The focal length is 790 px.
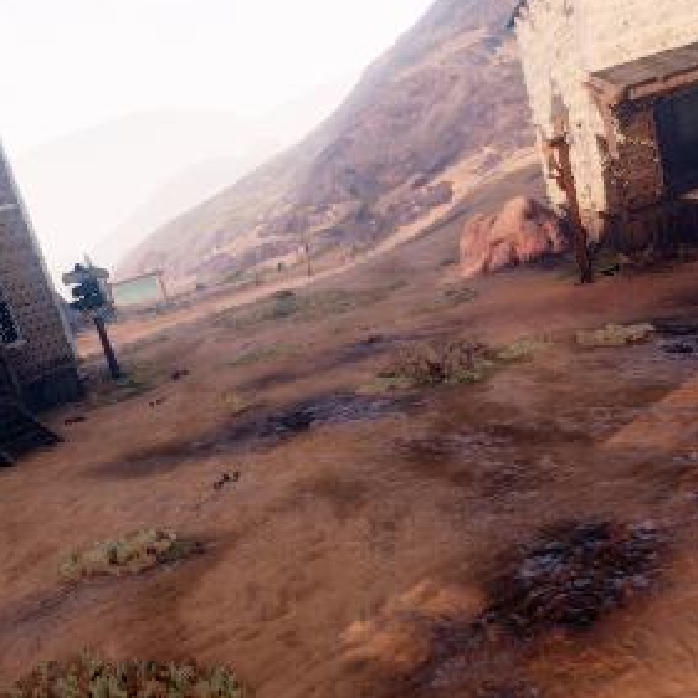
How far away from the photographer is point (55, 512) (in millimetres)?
10752

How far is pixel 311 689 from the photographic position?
17.2 ft

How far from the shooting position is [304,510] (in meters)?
8.34

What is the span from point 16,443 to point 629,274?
12997 mm

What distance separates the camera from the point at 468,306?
61.7 ft

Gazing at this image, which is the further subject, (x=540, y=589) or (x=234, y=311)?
(x=234, y=311)

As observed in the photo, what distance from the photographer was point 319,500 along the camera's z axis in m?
8.54

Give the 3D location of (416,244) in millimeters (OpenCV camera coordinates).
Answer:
(2937, -4521, 36547)

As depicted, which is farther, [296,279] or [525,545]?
[296,279]

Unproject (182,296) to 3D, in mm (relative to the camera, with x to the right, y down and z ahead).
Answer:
(-10952, -3196, 51958)

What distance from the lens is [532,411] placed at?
9.91 m

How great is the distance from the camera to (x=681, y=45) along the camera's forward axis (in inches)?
746

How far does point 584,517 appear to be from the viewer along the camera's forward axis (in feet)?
22.1

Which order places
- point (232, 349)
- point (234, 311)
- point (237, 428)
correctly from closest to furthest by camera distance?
point (237, 428), point (232, 349), point (234, 311)

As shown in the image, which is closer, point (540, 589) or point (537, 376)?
point (540, 589)

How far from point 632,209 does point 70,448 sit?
549 inches

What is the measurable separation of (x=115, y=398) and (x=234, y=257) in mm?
42089

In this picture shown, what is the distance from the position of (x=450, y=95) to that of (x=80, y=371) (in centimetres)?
3736

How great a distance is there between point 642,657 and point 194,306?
37.5m

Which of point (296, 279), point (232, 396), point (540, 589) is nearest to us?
point (540, 589)

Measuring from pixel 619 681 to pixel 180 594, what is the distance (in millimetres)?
4048

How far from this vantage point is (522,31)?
27198 millimetres

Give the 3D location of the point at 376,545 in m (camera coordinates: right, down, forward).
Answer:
(0.24, 1.84, 7.23)
